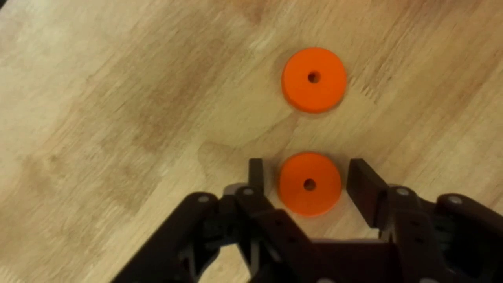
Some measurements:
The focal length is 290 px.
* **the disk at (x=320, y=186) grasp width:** 3.6 centimeters
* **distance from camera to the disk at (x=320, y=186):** 16.1 centimeters
